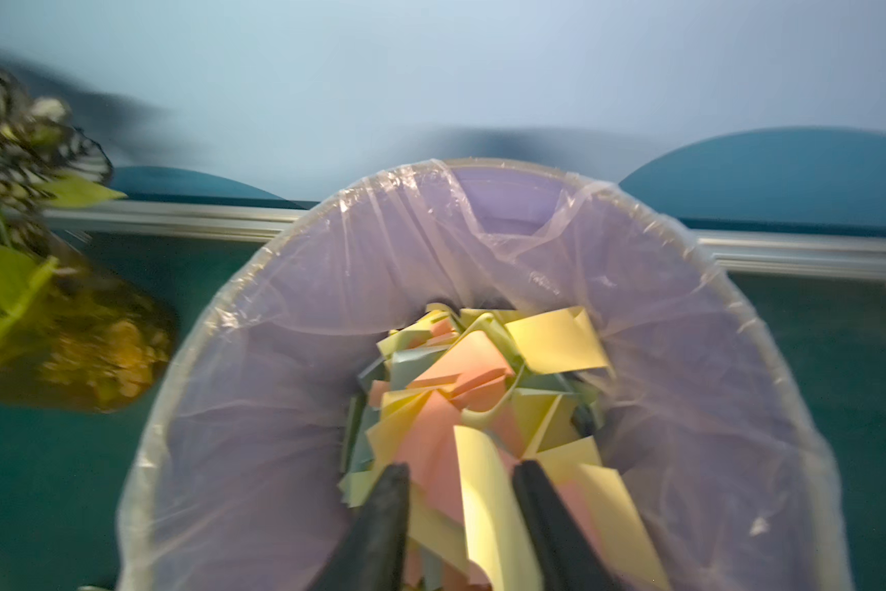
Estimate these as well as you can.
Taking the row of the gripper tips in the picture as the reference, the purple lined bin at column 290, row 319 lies above it.
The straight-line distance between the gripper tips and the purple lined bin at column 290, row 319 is 13.5 cm.
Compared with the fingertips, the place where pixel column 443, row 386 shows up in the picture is higher.
